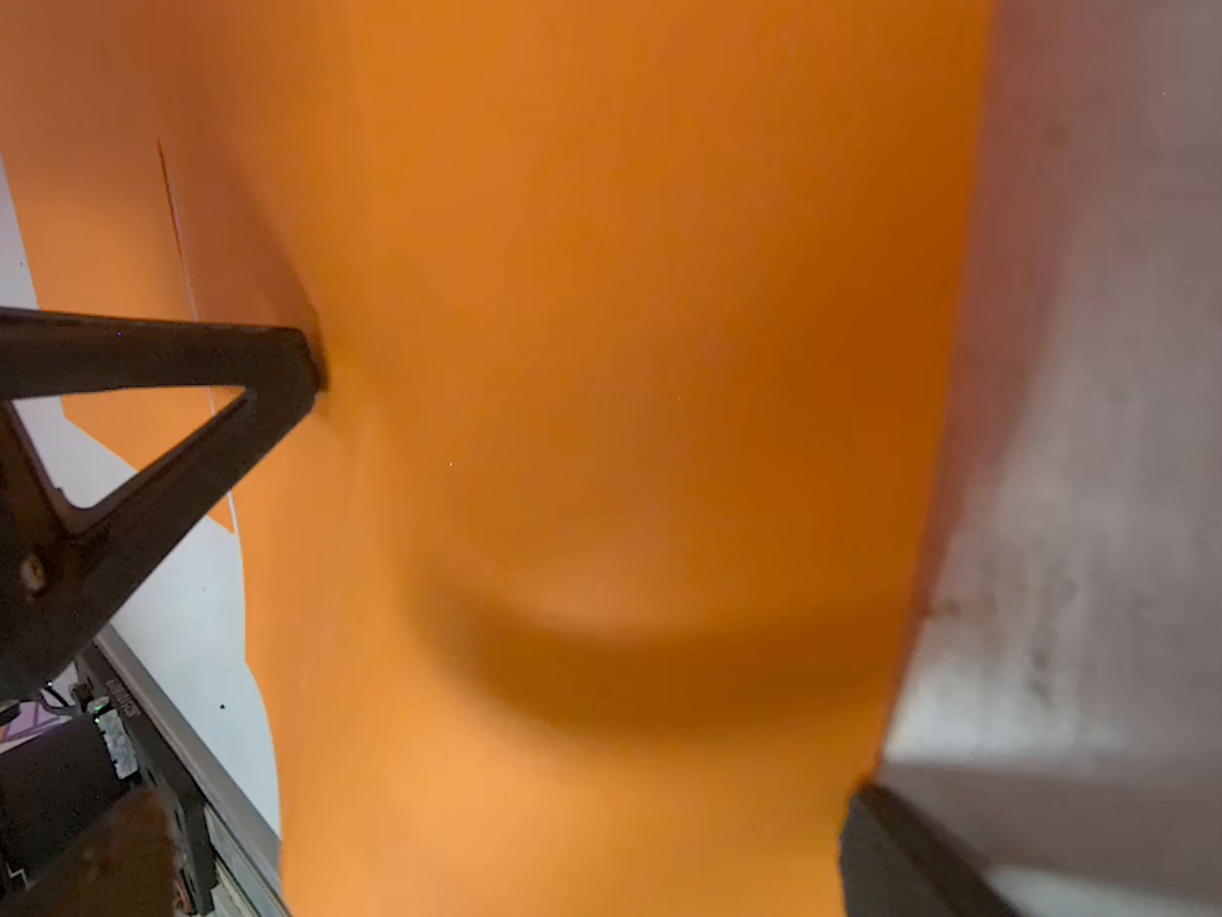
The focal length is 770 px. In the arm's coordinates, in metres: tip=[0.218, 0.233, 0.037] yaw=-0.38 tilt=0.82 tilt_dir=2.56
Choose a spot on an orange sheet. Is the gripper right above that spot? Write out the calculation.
Orange sheet: pixel (524, 0)
Going straight down, the gripper lands at: (672, 714)
Offset right in the image ≈ -0.024 m
Offset up in the image ≈ 0.092 m
Image right, in the arm's axes = (cos(yaw), sin(yaw)) = (cos(-0.38), sin(-0.38)) = (0.929, -0.371)
Image up, in the arm's axes = (-sin(yaw), cos(yaw)) = (0.371, 0.929)
Move = offset right × image right + offset up × image up = -0.024 × (0.929, -0.371) + 0.092 × (0.371, 0.929) = (0.012, 0.094) m
New position = tip + move = (0.218, 0.233) + (0.012, 0.094) = (0.230, 0.327) m
Distance to move = √(0.012² + 0.094²) = 0.095 m
Lined up (within 0.02 m)? 0.095 ≥ 0.02, so no
